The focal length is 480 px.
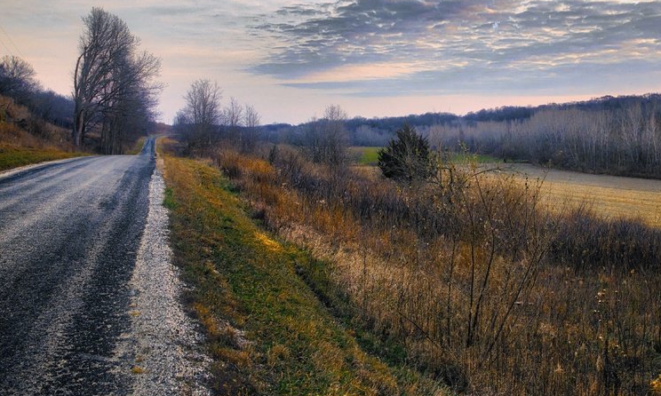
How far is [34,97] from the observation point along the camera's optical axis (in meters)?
50.7

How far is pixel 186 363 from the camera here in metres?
3.87

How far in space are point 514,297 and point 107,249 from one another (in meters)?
5.51

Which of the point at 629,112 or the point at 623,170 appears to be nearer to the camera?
the point at 623,170

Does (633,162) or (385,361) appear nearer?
(385,361)

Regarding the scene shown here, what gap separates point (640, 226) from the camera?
14677 mm

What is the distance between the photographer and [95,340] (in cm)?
399

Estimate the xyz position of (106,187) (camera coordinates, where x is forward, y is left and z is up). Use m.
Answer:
(10.96, 5.12, 0.23)

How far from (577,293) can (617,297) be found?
3.95 ft

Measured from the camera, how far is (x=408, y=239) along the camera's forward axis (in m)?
11.8

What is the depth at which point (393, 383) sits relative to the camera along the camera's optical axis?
512cm

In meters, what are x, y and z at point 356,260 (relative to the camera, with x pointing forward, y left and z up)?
(9.28, -0.51, -1.23)

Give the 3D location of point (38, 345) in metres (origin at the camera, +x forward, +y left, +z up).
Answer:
(3.83, 2.32, -1.18)

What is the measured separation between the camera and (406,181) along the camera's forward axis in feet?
58.7

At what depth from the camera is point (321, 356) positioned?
4.77 metres

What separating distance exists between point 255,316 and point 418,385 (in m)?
2.05

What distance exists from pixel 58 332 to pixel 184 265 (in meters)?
2.13

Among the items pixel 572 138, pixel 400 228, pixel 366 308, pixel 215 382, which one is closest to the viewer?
pixel 215 382

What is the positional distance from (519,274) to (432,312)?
2.06 metres

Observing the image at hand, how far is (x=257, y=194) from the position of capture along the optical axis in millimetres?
13367

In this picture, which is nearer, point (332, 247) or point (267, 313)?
point (267, 313)

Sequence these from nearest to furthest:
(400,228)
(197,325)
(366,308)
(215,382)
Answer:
(215,382) < (197,325) < (366,308) < (400,228)

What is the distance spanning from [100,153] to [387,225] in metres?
39.7
